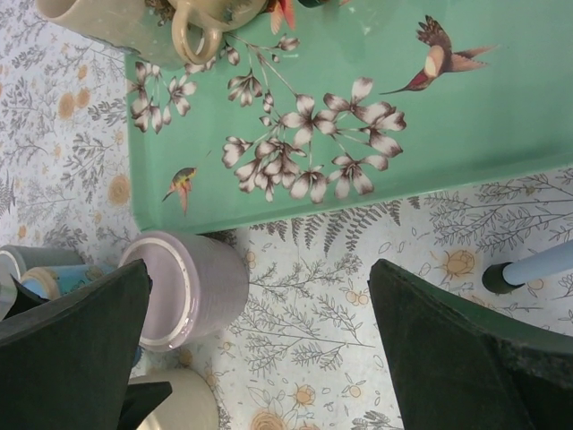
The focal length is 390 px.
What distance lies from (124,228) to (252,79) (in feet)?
0.78

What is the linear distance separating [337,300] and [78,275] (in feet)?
0.84

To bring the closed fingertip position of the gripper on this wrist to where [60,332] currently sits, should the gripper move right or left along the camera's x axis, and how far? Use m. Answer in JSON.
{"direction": "left", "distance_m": 0.039}

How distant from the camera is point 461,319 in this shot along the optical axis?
8.9 centimetres

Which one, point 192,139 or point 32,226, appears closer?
point 192,139

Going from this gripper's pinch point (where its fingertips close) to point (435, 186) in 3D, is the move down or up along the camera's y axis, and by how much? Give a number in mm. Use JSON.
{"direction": "up", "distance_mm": 41}

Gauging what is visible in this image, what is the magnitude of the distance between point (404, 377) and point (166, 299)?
24.1 cm

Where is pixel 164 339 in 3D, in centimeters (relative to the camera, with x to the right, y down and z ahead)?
(-10.0, 10.2, 30.9)

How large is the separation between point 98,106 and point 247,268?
0.32 meters

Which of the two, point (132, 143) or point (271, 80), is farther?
point (132, 143)

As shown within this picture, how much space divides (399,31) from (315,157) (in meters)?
0.12

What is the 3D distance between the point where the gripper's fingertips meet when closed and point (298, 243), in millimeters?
207

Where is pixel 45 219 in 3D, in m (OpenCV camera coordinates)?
(-0.358, 0.007, 0.548)

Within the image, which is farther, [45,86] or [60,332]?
[45,86]

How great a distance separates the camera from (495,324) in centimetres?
8.6

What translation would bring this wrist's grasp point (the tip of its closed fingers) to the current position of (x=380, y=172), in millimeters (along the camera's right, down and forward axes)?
(86, -54, 172)

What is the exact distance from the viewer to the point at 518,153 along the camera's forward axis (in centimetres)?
27.6

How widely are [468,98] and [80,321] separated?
0.30 m

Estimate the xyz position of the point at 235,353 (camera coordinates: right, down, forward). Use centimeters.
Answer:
(-5.0, 13.6, 37.7)

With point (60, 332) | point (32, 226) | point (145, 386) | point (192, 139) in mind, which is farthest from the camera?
point (32, 226)

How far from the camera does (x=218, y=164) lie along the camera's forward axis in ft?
1.30

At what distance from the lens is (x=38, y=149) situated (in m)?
0.57

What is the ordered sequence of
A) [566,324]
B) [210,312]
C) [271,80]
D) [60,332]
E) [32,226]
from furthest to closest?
[32,226], [271,80], [210,312], [566,324], [60,332]

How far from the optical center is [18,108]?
1.997 ft

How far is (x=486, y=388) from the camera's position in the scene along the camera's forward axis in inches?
2.92

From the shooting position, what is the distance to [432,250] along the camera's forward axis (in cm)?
30.1

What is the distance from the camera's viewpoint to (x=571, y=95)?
0.870 feet
